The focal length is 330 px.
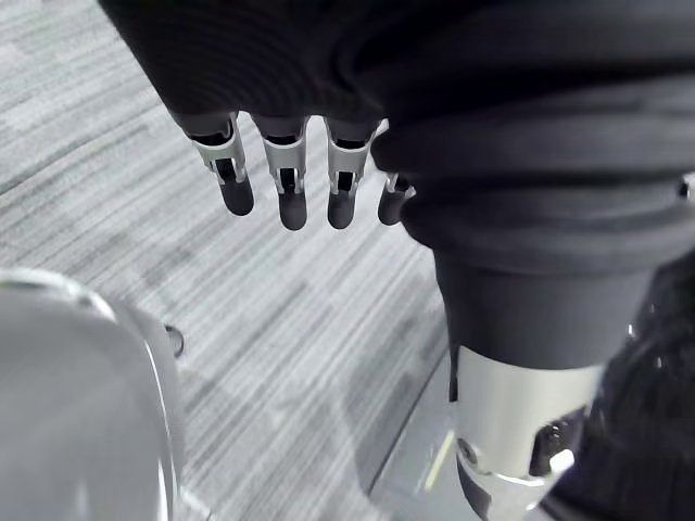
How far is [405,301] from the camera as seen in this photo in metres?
0.733

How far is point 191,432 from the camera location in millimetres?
510

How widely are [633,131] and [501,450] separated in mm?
72

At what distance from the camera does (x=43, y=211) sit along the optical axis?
51.3 centimetres

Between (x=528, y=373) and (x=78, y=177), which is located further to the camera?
(x=78, y=177)

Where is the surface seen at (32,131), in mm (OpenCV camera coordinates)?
(-536, -230, 537)

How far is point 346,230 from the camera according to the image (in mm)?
728

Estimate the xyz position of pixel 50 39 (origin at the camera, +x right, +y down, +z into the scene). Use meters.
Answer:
(-0.562, -0.425, 0.590)

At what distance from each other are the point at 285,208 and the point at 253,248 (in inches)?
19.00

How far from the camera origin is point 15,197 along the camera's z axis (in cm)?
50.3

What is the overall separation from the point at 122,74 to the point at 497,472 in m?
0.843

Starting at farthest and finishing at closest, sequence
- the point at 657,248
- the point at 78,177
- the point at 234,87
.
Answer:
1. the point at 78,177
2. the point at 234,87
3. the point at 657,248

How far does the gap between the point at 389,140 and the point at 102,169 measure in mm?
684

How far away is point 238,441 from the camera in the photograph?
53.1cm

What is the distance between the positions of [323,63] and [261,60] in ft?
0.042

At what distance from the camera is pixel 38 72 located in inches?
22.32

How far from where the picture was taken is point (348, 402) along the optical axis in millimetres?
617

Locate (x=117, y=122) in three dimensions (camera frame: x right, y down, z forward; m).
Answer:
(-0.434, -0.271, 0.597)

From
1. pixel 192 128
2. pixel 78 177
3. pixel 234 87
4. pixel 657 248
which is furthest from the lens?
pixel 78 177

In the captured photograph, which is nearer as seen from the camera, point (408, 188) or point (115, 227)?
point (408, 188)

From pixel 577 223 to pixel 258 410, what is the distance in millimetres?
594

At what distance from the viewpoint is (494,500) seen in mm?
89
